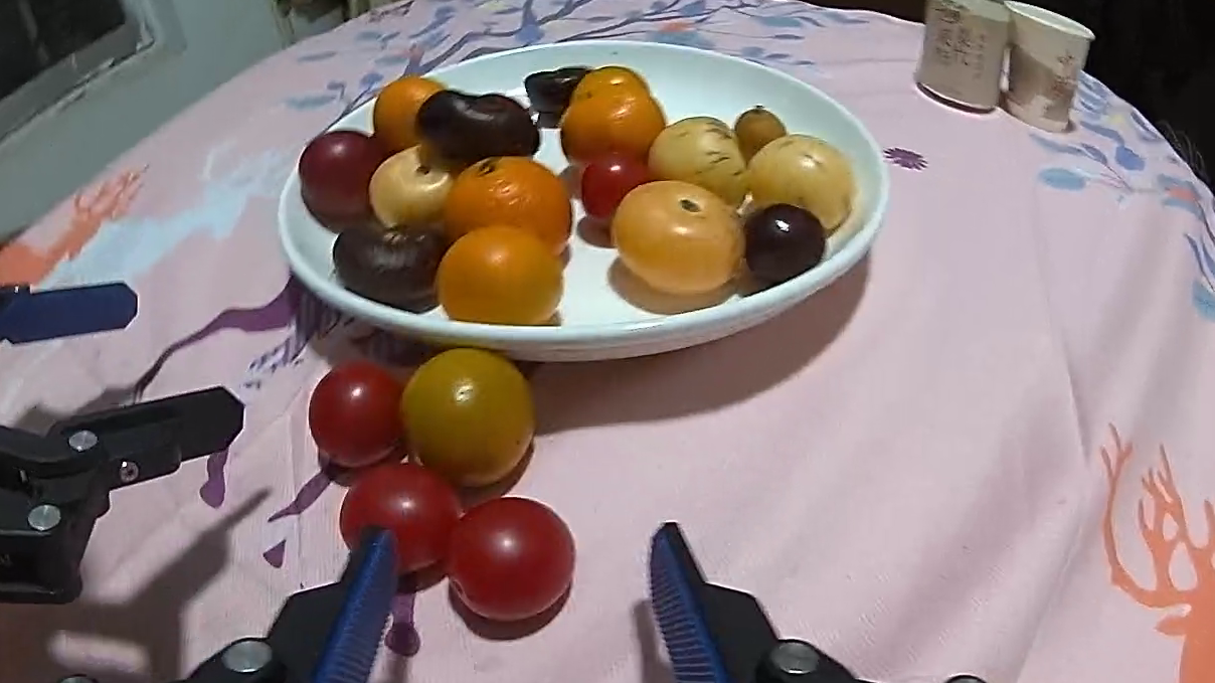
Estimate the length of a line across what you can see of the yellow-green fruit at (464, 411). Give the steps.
True size ≈ 3.7 cm
Endpoints: (409, 378), (527, 450)
Size in the image = sqrt((527 - 409)^2 + (450 - 378)^2) = 138 px
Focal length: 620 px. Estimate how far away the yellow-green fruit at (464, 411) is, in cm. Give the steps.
Distance from the camera = focal length * true size / size in the image = 620 * 3.7 / 138 = 16.6 cm
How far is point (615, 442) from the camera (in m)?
0.18
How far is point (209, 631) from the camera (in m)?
0.15
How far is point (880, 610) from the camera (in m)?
0.13
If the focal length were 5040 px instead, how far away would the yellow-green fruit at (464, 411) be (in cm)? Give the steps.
Distance from the camera = focal length * true size / size in the image = 5040 * 3.7 / 138 = 135.1 cm
